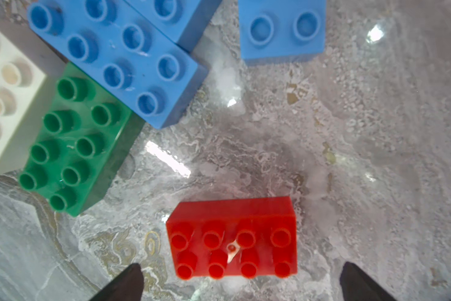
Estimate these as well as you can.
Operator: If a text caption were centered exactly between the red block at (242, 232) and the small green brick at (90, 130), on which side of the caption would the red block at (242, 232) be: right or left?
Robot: right
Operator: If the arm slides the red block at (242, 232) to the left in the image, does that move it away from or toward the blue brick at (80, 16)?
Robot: toward
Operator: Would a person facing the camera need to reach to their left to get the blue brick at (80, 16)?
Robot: no
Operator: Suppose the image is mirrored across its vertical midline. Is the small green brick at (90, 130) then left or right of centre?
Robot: right
